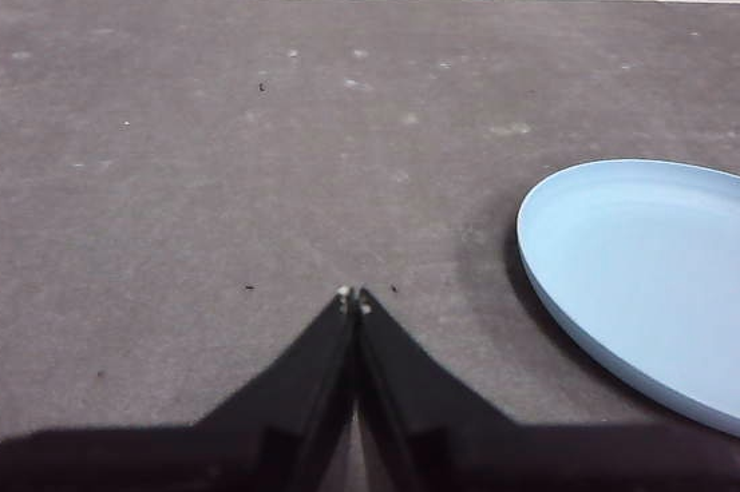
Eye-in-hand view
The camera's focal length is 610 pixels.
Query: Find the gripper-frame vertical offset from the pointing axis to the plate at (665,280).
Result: Move 86mm down.
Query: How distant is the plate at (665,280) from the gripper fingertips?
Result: The fingertips are 249mm from the plate at (665,280).
